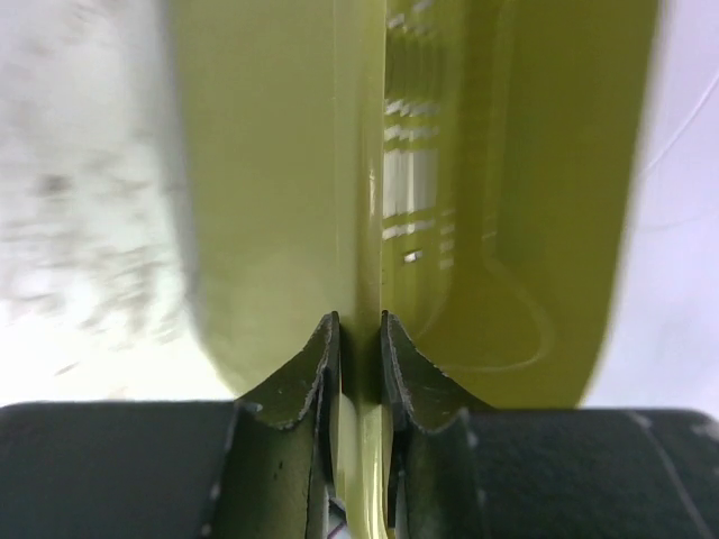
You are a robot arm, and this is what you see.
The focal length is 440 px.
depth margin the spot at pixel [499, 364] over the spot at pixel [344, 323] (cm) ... 18.8
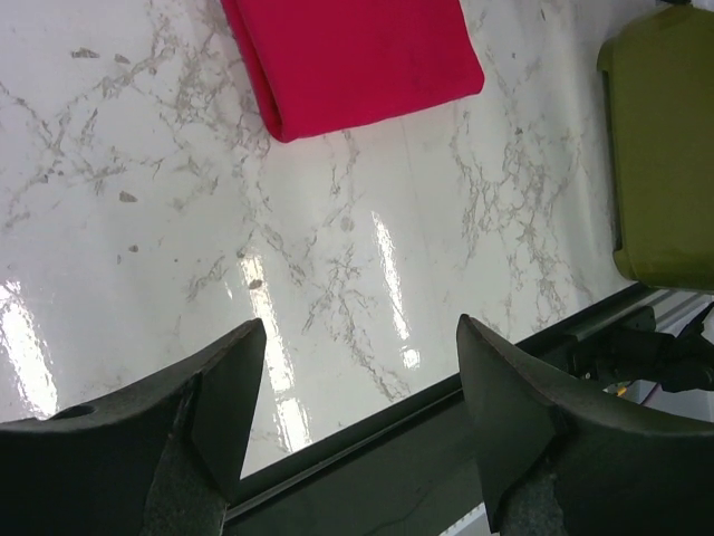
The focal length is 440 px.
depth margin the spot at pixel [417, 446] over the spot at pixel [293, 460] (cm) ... 6.1
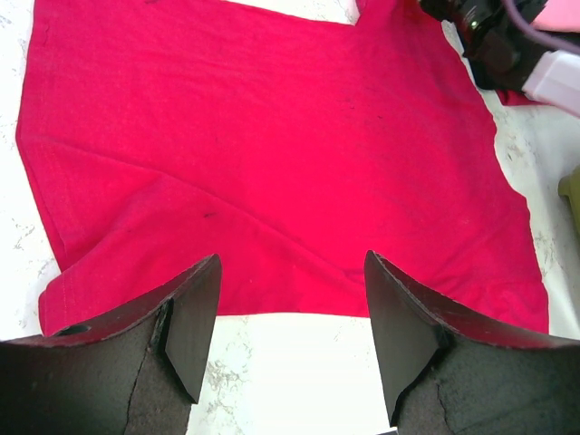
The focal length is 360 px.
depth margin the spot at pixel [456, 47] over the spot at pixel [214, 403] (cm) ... 33.0
